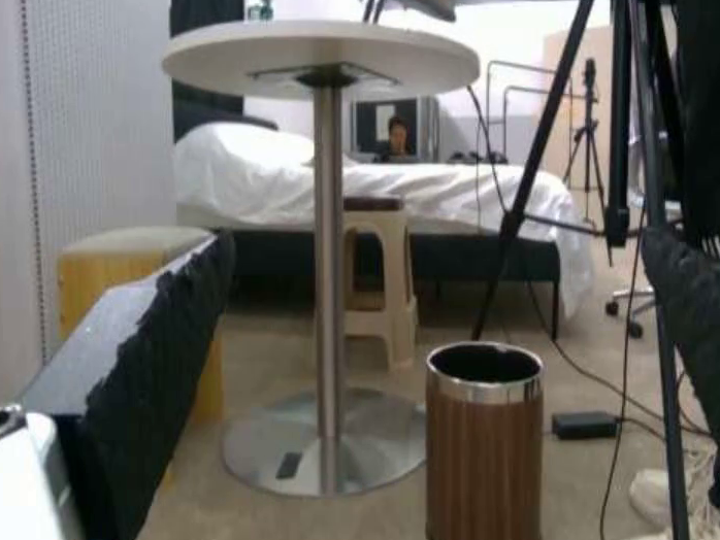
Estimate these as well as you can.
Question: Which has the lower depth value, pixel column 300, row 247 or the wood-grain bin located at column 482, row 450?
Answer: The wood-grain bin located at column 482, row 450.

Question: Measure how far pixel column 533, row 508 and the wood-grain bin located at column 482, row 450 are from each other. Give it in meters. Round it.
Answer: 0.14 meters.

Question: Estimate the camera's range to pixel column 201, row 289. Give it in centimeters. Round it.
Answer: 11 centimeters.

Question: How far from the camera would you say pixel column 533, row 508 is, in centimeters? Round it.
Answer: 84 centimeters.

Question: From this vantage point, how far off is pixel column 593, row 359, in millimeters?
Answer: 1720 millimeters.

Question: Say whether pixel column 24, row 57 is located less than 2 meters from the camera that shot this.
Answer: Yes.

